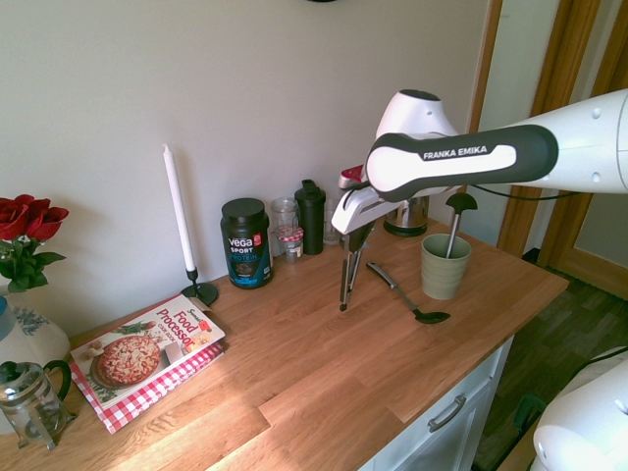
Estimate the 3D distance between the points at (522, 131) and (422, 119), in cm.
20.5
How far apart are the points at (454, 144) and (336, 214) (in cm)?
27.4
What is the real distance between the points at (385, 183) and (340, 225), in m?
0.17
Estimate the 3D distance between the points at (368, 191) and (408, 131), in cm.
13.1
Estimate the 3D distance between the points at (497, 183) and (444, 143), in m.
0.08
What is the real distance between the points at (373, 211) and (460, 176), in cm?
27.3
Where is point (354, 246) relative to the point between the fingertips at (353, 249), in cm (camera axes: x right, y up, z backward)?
0.0, 0.7, 1.9
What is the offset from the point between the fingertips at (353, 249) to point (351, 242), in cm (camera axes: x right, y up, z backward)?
-0.6, 1.5, 1.8
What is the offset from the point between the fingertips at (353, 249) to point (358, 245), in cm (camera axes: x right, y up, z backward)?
0.8, 0.9, 2.5
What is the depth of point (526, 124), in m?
0.44
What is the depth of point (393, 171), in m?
0.54
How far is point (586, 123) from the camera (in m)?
0.41
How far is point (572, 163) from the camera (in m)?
0.42
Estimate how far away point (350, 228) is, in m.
0.72
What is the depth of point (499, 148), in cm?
44.8
